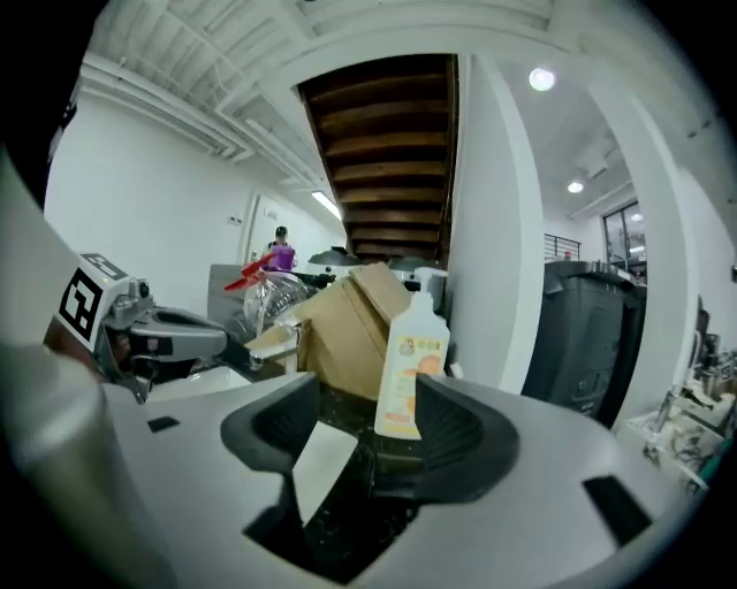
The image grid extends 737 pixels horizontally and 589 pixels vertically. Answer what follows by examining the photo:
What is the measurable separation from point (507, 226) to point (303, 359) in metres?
0.854

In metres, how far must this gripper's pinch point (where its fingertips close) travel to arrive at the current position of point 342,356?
0.304

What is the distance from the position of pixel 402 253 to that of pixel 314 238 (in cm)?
207.6

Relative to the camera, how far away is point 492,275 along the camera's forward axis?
0.713 meters

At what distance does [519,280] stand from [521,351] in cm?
24.2

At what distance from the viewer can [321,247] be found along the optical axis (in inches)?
149.58

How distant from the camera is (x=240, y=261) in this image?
2.103 meters

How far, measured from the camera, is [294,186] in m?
2.534

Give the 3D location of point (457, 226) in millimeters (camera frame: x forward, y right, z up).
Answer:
(1758, 988, 732)

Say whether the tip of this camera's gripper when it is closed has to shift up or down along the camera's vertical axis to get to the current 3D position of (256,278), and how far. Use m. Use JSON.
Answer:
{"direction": "up", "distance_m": 0.092}

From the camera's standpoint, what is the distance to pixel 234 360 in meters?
0.433

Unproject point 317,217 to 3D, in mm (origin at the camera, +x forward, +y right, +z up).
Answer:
(3470, -1114, 1570)

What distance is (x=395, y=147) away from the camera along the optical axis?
129.3 cm

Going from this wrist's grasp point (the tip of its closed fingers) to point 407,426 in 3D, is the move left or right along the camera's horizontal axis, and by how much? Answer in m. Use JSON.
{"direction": "right", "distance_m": 0.072}

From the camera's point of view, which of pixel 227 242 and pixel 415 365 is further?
pixel 227 242

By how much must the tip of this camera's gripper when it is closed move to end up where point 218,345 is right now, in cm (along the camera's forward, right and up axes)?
(4.6, -16.1, -0.8)

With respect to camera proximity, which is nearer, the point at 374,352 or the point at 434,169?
the point at 374,352

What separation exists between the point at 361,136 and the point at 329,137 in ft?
1.033

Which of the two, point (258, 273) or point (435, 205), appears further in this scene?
point (435, 205)

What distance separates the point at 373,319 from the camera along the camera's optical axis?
35.1cm

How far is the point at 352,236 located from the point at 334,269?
113.1 cm

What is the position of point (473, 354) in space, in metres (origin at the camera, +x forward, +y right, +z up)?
(0.807, 0.550, -0.336)

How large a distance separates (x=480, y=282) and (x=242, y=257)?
275.8 centimetres

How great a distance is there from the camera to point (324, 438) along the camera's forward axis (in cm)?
24.0

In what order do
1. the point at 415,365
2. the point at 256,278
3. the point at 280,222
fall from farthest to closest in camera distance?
the point at 280,222 → the point at 256,278 → the point at 415,365

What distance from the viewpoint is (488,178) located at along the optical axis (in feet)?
2.442

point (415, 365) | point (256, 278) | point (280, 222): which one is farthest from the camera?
point (280, 222)
